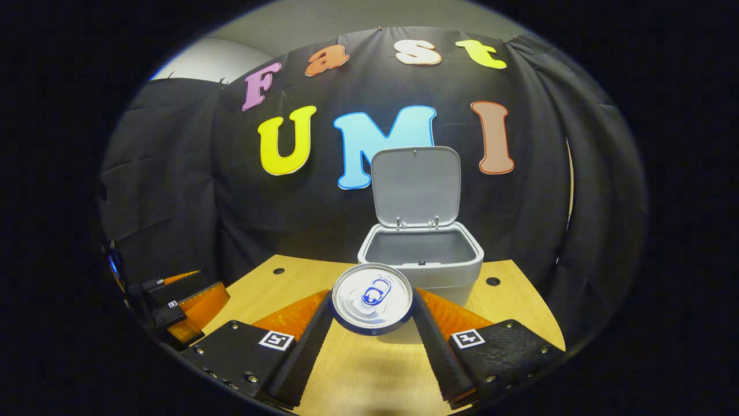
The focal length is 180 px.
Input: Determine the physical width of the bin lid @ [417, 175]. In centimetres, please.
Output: 19.2 cm
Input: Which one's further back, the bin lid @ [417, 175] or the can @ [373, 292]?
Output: the bin lid
